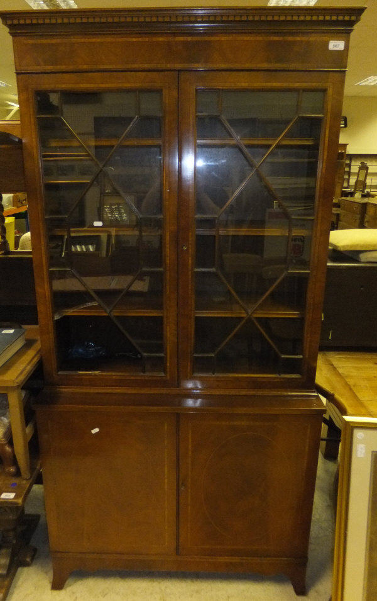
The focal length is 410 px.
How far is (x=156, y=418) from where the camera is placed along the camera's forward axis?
152 cm

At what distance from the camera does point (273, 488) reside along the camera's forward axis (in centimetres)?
158

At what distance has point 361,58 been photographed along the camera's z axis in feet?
16.9

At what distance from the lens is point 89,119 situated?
138 cm

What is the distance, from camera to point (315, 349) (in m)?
1.47

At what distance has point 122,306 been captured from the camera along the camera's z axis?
1.51 meters

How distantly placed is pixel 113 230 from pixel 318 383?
0.98 meters

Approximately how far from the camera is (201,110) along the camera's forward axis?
1.31 m

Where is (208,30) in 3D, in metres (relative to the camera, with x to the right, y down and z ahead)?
(0.06, -0.81, 1.23)

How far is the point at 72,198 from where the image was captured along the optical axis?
56.3 inches

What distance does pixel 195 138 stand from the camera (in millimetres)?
1312

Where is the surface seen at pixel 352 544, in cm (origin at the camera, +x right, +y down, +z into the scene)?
(58, 87, 146)

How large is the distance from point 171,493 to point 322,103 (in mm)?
1501

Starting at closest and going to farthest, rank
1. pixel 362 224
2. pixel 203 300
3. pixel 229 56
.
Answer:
pixel 229 56 → pixel 203 300 → pixel 362 224

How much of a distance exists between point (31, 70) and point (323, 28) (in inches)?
35.5

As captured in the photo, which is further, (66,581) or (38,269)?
(66,581)

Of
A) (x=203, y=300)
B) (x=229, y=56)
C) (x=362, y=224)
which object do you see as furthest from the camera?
(x=362, y=224)

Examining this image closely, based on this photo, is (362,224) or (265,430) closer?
(265,430)

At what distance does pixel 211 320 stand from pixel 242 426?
1.37ft

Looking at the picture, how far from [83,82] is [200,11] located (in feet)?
1.34

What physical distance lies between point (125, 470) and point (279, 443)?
1.98 feet

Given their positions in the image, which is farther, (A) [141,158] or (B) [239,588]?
(B) [239,588]

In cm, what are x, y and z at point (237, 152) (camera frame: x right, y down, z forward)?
(17, -50, 139)
